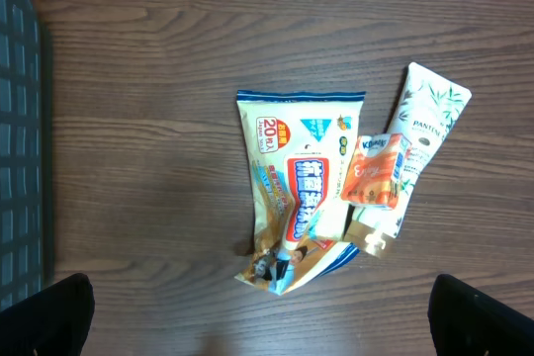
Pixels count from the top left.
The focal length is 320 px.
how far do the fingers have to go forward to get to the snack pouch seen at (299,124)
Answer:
around 24.8 centimetres
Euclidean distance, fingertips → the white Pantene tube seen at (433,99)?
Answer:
around 33.4 centimetres
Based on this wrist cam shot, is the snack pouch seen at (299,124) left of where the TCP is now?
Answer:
no
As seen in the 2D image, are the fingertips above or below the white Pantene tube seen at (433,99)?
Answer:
below
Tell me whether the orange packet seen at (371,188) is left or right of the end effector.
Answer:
right
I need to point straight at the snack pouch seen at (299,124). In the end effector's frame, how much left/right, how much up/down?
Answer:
right 4.5 centimetres, down 2.2 centimetres
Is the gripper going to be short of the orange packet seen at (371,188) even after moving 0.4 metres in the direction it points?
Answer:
no
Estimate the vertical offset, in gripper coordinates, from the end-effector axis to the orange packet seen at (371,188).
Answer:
down 8.1 centimetres
